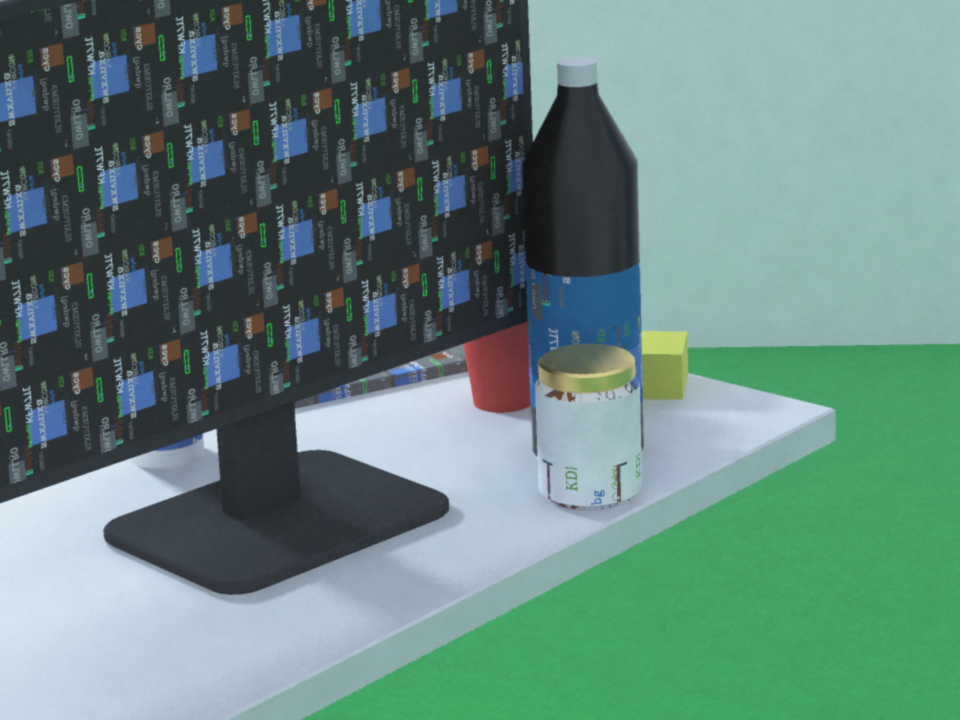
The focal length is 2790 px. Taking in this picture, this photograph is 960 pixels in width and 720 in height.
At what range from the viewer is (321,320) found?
205.4cm

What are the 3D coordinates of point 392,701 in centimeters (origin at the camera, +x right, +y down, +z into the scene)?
(-12.0, 46.8, 381.7)

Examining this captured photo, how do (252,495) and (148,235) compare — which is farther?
(252,495)

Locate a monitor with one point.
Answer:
(248, 249)

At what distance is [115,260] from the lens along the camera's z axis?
6.269 ft

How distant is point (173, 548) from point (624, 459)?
1.111 feet

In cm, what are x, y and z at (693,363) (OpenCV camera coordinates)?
(38.7, 0.6, 505.3)

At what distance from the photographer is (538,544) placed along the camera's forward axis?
2.020 meters

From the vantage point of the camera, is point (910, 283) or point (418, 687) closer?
point (418, 687)

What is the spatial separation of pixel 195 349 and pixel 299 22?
24.3cm

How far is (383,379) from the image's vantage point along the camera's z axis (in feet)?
7.669

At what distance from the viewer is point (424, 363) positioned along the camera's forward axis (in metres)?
2.366

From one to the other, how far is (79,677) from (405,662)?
0.730ft

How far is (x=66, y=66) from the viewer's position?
1.847 metres

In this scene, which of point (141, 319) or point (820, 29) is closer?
point (141, 319)

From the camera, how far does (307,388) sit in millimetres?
2060

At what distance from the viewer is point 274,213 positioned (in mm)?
2000

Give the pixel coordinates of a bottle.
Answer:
(581, 228)
